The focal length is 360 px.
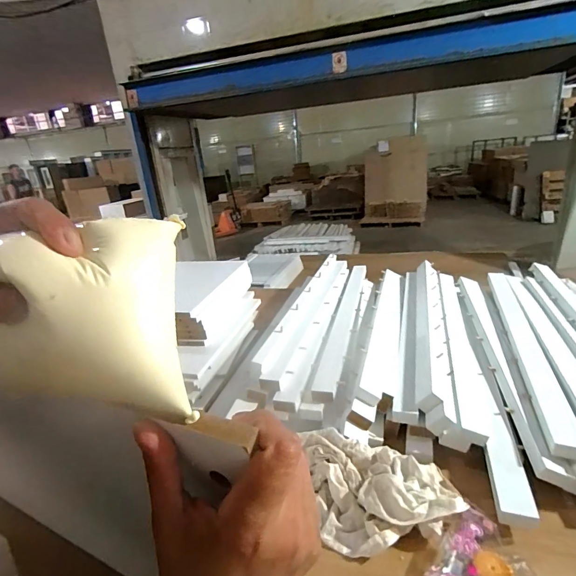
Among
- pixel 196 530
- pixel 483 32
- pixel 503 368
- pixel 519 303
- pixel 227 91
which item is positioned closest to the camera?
pixel 196 530

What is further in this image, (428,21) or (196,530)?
(428,21)

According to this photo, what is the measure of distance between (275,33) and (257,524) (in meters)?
2.723

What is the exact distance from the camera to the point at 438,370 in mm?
732

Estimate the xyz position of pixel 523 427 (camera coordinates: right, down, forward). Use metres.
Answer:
(0.414, 0.244, 0.626)

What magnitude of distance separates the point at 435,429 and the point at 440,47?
2061mm

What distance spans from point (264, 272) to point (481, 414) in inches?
94.94

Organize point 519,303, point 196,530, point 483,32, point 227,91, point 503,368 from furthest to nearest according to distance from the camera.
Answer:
point 227,91 > point 483,32 > point 519,303 > point 503,368 > point 196,530

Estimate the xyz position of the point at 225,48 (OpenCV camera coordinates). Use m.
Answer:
(-0.404, -1.544, 2.295)

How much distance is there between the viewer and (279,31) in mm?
2256

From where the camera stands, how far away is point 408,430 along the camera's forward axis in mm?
675

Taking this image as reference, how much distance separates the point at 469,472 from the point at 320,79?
2179mm

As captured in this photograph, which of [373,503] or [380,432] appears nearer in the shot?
[373,503]

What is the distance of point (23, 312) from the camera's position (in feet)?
0.589

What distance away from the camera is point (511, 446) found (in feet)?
1.964

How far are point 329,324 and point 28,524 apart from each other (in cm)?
73.3

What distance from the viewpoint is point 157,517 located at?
18.5 cm

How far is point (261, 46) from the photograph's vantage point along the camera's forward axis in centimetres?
229.5

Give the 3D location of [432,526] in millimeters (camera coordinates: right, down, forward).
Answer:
(205, 338, 505)

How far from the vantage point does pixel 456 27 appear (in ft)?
6.123

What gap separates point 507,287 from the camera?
1.124 metres

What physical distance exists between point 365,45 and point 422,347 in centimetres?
195.3

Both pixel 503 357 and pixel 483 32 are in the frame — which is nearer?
pixel 503 357
